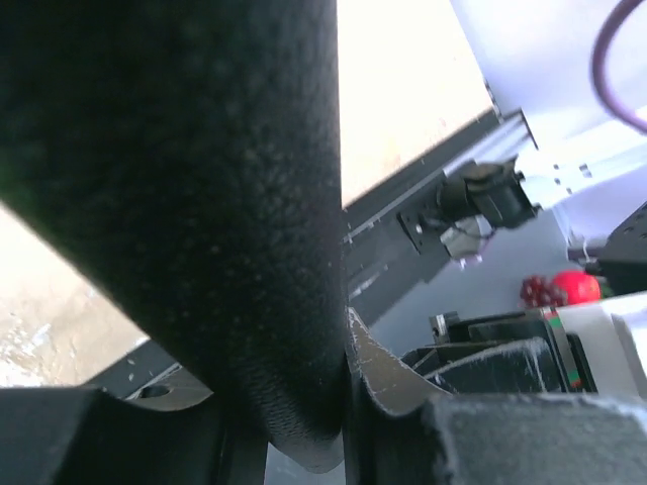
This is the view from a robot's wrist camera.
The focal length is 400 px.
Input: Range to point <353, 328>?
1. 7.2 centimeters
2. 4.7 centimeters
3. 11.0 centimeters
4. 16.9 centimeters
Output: 3
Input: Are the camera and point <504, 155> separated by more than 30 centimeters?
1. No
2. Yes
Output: 2
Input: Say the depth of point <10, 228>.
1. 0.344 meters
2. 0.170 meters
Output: 1
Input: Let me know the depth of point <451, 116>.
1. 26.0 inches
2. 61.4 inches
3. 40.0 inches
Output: 1
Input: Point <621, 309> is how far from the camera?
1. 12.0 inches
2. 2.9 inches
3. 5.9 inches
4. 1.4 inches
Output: 3
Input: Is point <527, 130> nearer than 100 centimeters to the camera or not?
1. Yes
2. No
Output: 1
